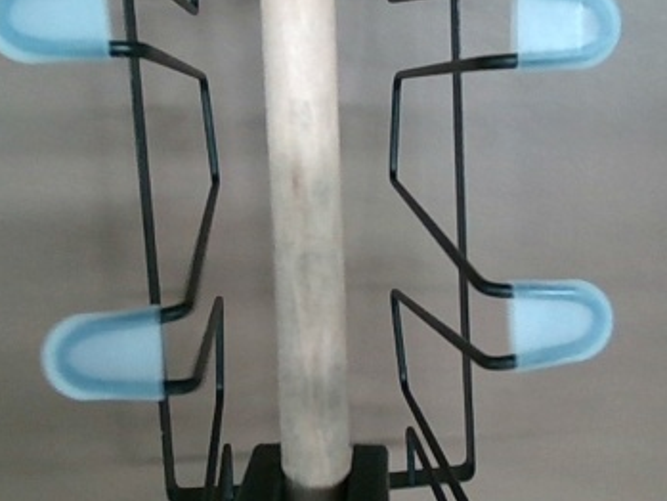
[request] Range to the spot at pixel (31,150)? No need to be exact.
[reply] Close to 14 inches.
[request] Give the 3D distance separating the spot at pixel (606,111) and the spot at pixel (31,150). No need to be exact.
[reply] Around 11 inches, point to point.
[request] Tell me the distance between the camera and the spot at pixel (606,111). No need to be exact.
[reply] I'd estimate 14 inches.
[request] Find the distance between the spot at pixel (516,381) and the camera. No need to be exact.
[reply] 15 inches from the camera.
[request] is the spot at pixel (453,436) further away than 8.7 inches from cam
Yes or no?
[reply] yes
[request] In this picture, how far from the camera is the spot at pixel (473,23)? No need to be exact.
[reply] 14 inches or so.
